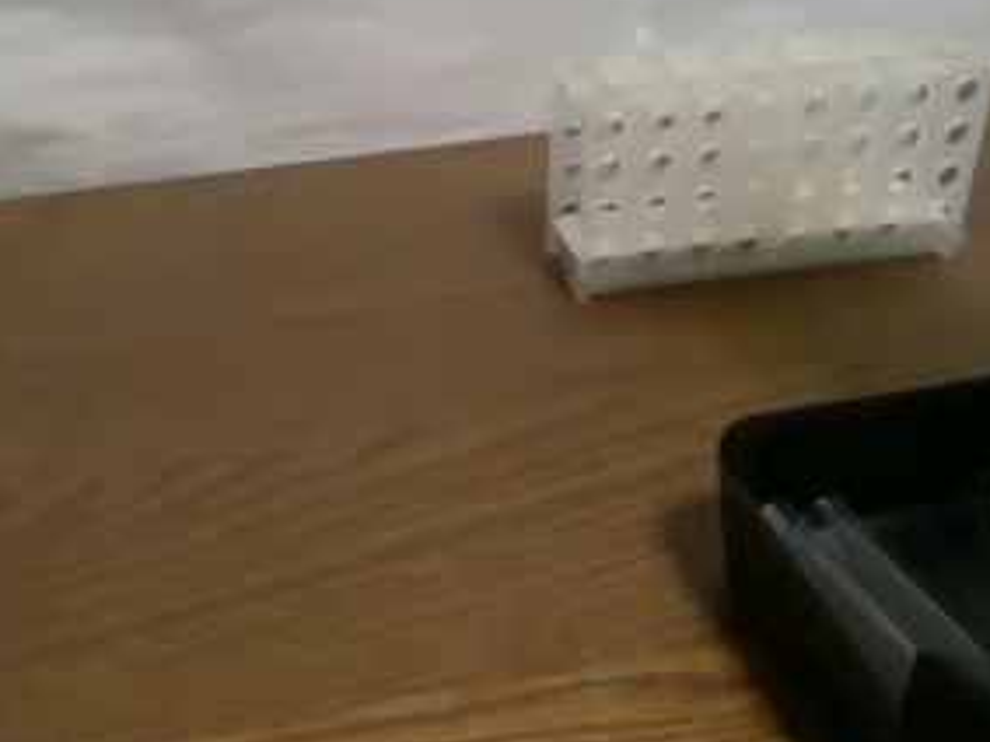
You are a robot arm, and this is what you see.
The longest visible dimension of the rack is 19.3cm.
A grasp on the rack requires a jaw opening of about 9.7cm.
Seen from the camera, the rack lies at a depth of 47.9cm.
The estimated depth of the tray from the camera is 34.9cm.
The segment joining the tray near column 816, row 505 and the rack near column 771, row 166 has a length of 18.1cm.
